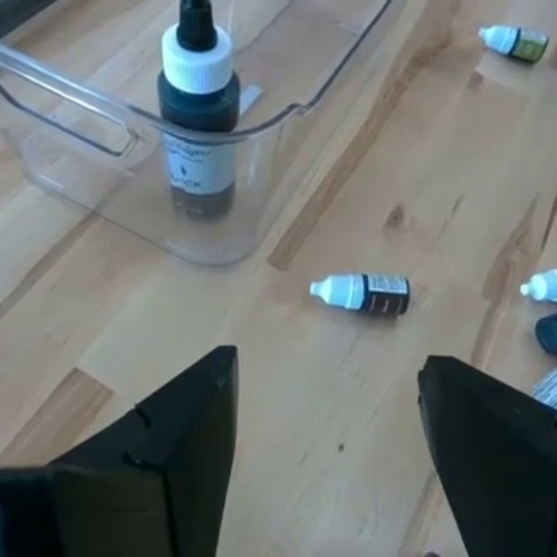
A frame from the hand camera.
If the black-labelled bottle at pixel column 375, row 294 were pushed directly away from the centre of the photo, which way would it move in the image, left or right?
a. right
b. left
a. right
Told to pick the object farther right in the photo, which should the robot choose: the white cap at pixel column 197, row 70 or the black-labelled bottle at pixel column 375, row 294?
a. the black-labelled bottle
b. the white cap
a. the black-labelled bottle
